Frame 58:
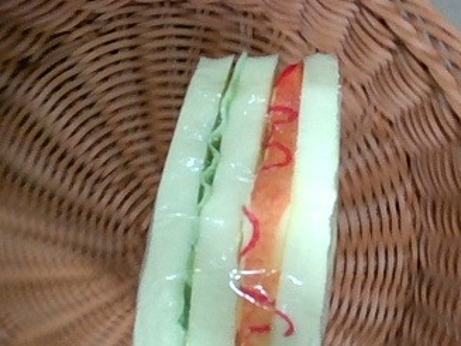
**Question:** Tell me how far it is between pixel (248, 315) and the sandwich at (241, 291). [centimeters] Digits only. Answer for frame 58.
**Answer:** 0.5

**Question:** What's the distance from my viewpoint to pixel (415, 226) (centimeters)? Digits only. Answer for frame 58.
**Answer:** 24.5

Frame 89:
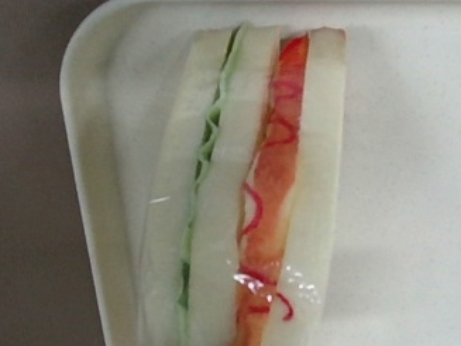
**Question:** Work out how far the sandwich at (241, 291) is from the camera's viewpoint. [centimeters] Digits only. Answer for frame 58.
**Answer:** 12.1

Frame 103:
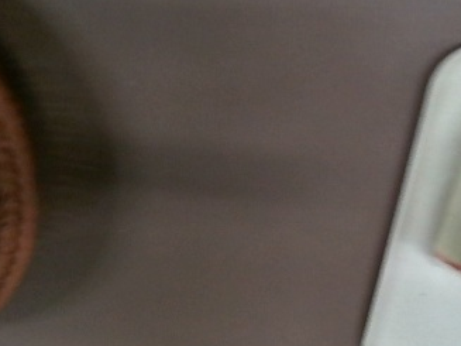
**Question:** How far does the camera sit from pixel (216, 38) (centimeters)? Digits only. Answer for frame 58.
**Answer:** 23.7

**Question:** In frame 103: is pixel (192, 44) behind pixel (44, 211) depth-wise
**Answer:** No.

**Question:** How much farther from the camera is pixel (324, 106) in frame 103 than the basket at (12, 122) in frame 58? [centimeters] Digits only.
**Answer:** 9.6

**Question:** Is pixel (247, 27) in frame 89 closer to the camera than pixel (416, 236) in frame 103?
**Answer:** Yes.

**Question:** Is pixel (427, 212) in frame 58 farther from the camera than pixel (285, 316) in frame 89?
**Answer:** Yes.

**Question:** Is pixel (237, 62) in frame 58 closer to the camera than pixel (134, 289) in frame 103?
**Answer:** Yes.

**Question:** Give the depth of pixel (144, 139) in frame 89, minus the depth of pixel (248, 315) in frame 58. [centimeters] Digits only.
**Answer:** 8.1

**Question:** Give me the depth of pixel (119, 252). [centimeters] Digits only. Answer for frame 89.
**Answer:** 21.9

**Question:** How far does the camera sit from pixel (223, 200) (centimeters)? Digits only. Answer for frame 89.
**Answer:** 12.7

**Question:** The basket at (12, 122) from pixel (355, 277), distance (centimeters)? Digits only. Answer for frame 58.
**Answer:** 17.2

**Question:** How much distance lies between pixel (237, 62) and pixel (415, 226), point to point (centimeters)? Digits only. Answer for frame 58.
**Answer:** 13.9

